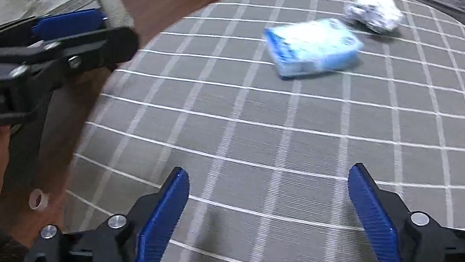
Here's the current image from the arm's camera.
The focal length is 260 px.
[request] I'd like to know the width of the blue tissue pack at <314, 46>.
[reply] Around 7.9 centimeters across.
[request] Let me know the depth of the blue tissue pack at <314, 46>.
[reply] Roughly 21.3 centimeters from the viewpoint.
